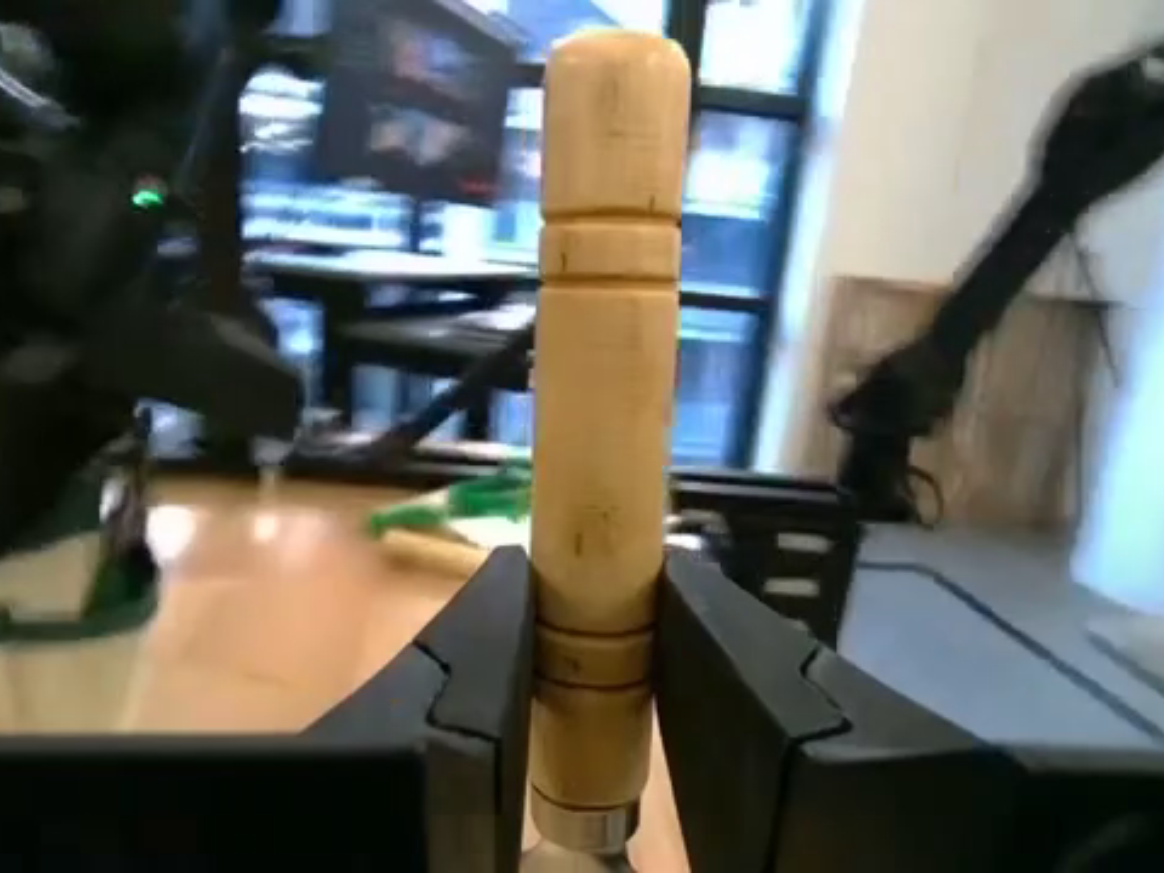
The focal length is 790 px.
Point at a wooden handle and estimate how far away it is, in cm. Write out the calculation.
Location: (617, 73)
Edge pixels: (537, 430), (668, 435)
Size in the image = sqrt((668 - 537)^2 + (435 - 430)^2) = 131 px
Real size: about 1.5 cm
Distance from the camera = focal length * real size / size in the image = 790 * 1.5 / 131 = 9.0 cm
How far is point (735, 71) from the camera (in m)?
3.021
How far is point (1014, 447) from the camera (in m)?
3.115
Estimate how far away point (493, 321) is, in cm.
133.4
